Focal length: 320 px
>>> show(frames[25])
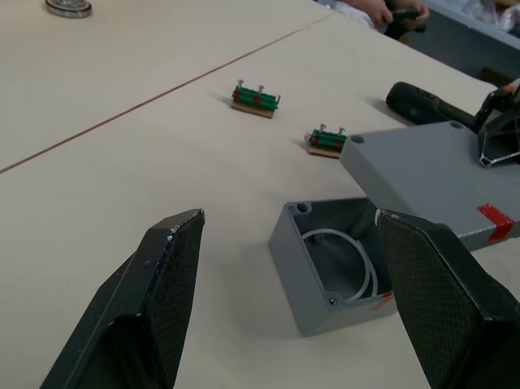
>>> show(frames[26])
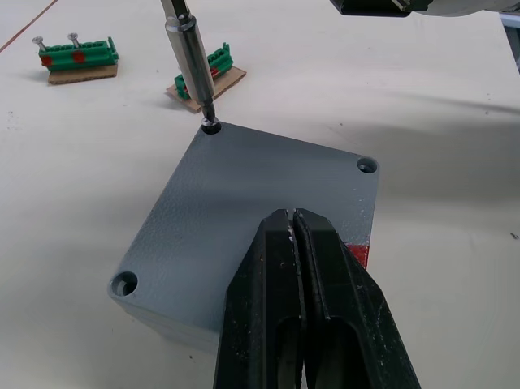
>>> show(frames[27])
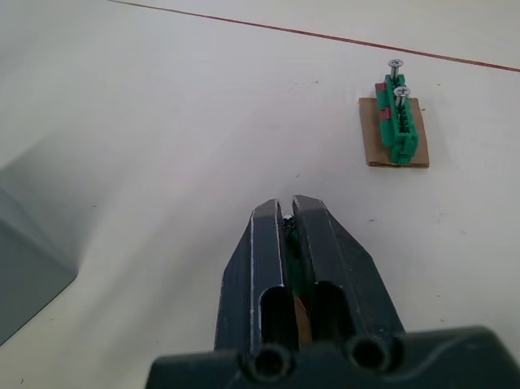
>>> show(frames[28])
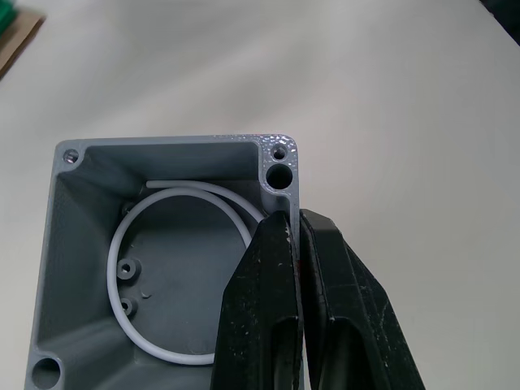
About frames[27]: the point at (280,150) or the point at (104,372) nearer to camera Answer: That would be the point at (104,372).
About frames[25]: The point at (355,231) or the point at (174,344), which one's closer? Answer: The point at (174,344) sits closer.
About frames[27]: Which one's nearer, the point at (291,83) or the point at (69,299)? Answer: The point at (69,299), I think.
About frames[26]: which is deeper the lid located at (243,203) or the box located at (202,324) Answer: It's the lid.
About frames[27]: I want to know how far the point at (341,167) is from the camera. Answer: It's about 146 mm away.
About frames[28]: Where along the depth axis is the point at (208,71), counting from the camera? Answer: The depth is 164 mm.
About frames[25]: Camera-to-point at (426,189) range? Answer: The depth is 140 mm.
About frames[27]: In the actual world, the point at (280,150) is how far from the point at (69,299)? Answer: approx 108 mm
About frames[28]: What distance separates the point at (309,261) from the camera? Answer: Roughly 72 mm.
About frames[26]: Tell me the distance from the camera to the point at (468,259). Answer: Somewhere near 165 mm.
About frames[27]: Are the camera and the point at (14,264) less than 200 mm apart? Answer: Yep.
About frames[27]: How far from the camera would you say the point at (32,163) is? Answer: Around 166 mm.
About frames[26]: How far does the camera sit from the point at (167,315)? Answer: Roughly 92 mm.
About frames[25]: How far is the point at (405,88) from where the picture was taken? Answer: About 396 mm.
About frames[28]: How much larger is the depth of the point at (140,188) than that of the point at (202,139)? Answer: By about 31 mm.
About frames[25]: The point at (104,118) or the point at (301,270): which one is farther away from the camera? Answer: Looks like the point at (104,118).
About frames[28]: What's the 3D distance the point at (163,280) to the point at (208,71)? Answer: That's roughly 107 mm.
